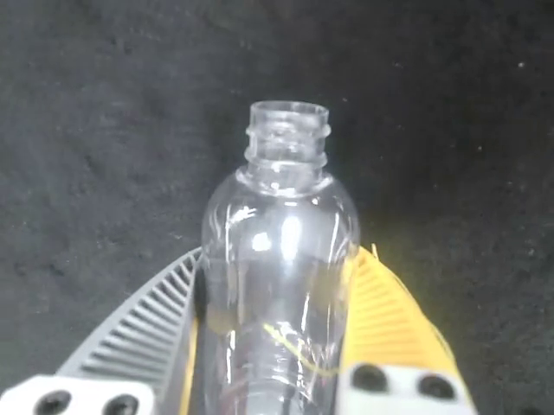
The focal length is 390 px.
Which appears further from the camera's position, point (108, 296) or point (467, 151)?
point (108, 296)

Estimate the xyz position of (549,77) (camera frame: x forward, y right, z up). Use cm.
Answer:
(10.7, 7.7, 3.4)

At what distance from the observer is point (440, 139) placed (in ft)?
0.378

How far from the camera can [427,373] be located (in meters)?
0.077

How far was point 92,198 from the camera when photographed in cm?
12.8

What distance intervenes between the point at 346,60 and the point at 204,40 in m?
0.039

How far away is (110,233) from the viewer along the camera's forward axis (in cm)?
13.3

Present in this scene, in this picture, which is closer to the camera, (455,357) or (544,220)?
(544,220)

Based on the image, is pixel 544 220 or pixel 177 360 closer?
pixel 177 360

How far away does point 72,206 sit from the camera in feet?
0.425

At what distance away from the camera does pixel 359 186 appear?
12.2 cm

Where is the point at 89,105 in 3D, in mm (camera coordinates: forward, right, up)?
(116, -52, 29)

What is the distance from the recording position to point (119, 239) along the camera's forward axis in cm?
13.4

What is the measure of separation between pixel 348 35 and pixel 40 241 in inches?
4.69

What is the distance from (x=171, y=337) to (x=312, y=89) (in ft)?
0.244

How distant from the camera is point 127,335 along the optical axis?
0.089 meters

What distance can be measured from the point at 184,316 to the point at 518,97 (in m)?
0.107
